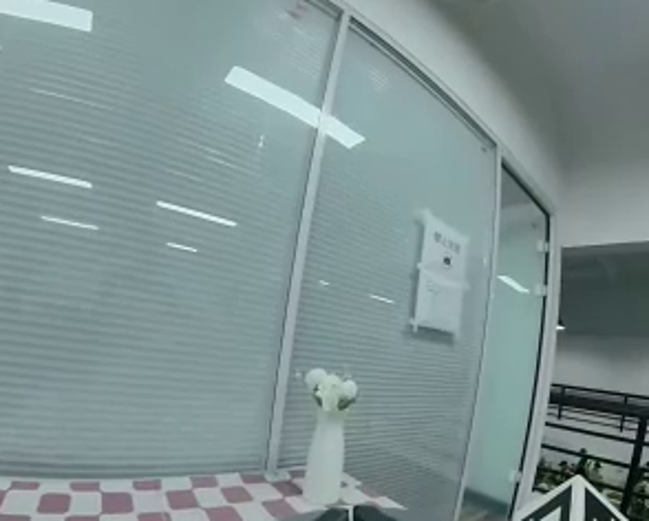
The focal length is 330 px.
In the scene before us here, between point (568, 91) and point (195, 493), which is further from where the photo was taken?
point (568, 91)

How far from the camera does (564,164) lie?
2421 mm

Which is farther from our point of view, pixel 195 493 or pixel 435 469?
pixel 435 469

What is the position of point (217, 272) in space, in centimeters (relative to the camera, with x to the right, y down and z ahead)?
(-27.5, 2.6, 84.6)

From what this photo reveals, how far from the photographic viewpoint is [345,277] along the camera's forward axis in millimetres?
1071

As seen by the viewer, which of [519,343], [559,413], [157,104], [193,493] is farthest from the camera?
[559,413]

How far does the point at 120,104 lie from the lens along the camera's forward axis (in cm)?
75.8

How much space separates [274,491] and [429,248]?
1042 millimetres

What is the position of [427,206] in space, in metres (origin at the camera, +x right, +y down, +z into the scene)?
(0.414, -0.229, 1.346)

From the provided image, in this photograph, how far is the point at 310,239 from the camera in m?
1.016

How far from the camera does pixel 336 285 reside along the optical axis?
1048mm

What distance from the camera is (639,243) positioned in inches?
71.42

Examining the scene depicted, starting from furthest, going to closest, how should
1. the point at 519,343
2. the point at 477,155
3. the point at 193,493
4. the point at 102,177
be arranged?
the point at 519,343 → the point at 477,155 → the point at 102,177 → the point at 193,493

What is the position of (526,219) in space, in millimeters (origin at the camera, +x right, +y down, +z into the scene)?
(1317, -314, 2024)

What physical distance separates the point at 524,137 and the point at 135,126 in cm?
219.6

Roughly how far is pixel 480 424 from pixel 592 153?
92.59 inches

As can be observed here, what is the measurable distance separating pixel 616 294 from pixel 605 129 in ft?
11.398

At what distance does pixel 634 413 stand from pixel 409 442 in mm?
1917

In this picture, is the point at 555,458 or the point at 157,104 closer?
the point at 157,104

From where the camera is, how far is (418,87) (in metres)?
1.424

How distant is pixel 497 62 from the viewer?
6.322ft

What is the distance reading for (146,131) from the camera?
791 millimetres

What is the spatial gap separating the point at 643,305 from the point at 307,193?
18.768 feet
